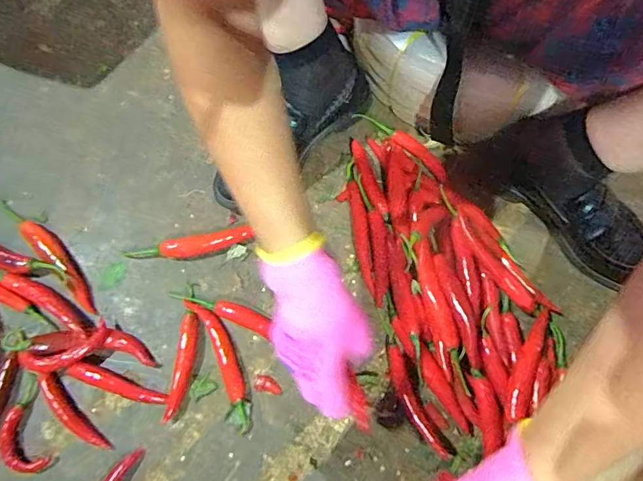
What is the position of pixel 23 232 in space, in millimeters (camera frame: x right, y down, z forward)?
(-371, -9, 568)

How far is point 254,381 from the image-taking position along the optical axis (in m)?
0.506

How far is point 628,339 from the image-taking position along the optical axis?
0.262 meters

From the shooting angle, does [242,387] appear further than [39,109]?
No

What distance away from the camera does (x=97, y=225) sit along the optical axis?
0.580m

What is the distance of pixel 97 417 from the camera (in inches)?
19.95

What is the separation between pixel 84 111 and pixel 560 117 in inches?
23.86

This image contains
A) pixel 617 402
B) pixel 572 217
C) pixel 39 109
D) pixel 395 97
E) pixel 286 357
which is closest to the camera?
pixel 617 402

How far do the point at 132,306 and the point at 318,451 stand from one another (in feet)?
0.898

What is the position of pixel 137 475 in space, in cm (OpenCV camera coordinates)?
(-19.6, 24.9, 48.4)

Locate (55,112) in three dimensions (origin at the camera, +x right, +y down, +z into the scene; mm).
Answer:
(-375, -180, 644)

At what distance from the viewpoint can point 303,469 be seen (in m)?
0.483

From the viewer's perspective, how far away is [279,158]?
344mm

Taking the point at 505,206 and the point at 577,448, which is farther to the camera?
the point at 505,206

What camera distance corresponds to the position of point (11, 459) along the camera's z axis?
1.612 feet

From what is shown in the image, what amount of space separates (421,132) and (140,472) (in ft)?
1.686

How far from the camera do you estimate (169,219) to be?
1.877 feet

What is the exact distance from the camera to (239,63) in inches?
12.60

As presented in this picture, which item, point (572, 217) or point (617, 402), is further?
point (572, 217)

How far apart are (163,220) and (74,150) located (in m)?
0.177

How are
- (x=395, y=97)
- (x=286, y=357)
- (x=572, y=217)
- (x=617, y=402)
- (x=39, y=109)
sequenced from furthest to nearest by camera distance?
(x=39, y=109) → (x=395, y=97) → (x=572, y=217) → (x=286, y=357) → (x=617, y=402)

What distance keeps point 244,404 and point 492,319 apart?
288 mm

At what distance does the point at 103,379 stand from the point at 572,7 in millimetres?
581
